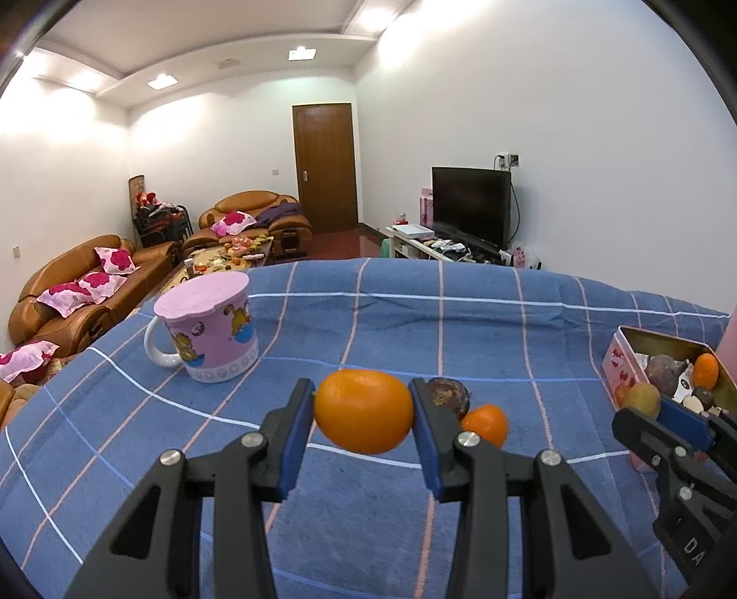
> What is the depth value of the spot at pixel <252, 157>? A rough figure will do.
343 centimeters
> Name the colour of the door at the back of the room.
Brown
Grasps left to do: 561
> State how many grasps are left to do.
There are 561 grasps left to do.
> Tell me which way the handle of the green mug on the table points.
The mug on the table is pink rather than green, and its handle points to the left.
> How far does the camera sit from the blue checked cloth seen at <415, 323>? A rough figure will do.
29 centimeters
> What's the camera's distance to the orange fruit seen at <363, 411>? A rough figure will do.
9 centimeters
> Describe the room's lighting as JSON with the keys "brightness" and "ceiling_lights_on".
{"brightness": "bright", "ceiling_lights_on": true}
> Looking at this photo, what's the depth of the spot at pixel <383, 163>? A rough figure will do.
311 centimeters
